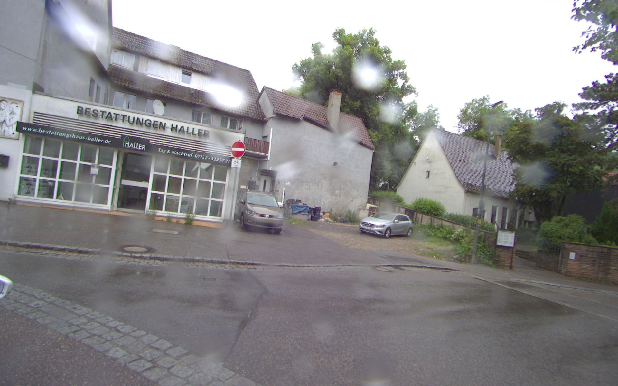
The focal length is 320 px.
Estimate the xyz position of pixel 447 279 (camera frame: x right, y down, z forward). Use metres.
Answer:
(4.37, 2.39, 10.12)

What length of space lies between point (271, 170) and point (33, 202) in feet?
48.1

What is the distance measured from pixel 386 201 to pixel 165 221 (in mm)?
20735

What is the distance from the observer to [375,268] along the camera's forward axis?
1017 cm

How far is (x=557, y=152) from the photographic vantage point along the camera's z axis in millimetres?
24806

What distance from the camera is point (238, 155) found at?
11.3m

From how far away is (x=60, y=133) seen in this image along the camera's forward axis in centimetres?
1052

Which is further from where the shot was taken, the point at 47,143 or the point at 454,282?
the point at 47,143

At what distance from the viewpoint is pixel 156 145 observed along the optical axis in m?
11.8

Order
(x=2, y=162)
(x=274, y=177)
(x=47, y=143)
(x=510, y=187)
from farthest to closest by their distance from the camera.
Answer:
(x=510, y=187) > (x=274, y=177) > (x=47, y=143) > (x=2, y=162)

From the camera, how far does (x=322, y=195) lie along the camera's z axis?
83.3 feet

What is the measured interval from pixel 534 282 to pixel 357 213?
14.4 m

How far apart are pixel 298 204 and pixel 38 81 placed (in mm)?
14665

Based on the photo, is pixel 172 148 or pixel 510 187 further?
pixel 510 187

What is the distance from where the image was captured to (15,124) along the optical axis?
10.5m

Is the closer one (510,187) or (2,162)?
(2,162)

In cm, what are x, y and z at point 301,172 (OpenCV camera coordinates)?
(-71, -218, 2451)

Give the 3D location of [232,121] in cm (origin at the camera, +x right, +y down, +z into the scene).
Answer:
(-578, -576, 2363)

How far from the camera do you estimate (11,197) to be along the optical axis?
1054cm

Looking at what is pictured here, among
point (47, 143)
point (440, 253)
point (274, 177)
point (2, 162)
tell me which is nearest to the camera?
point (2, 162)

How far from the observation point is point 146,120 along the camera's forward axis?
11762 mm

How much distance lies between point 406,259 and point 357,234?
17.9 feet

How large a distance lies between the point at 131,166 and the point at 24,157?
5.36 m
